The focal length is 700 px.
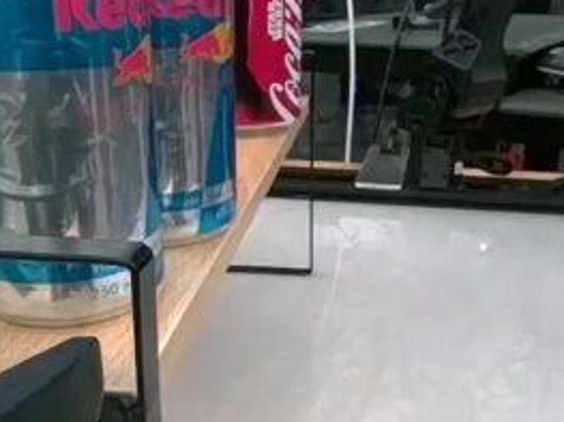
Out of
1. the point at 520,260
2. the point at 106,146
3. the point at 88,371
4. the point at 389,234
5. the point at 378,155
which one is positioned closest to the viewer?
the point at 88,371

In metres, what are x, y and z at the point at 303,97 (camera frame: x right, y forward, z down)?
(0.013, 0.417, -0.067)

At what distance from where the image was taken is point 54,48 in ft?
0.504

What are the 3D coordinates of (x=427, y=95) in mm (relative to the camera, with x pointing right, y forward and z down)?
(152, 731, -120)

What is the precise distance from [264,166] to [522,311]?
0.278 m

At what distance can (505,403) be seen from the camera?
1.303 feet

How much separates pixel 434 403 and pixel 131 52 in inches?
11.83

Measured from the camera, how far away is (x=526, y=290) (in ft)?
1.762

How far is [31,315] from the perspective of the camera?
17.3 centimetres

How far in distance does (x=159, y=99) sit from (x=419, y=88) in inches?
22.16

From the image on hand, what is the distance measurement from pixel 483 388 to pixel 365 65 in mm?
753

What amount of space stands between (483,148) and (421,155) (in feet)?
0.944

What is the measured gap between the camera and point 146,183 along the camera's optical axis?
7.10 inches

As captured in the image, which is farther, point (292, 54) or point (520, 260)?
point (520, 260)

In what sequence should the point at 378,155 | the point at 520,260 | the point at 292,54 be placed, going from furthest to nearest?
the point at 378,155, the point at 520,260, the point at 292,54

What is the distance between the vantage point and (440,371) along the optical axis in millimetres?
430

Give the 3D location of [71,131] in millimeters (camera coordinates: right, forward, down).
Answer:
(-49, 162, -18)

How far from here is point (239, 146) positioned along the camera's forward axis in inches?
13.60

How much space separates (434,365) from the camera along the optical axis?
0.435 metres

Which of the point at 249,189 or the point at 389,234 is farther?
the point at 389,234

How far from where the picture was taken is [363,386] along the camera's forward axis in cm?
41.3

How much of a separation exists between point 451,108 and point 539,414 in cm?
39.1

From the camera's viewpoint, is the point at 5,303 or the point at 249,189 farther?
the point at 249,189
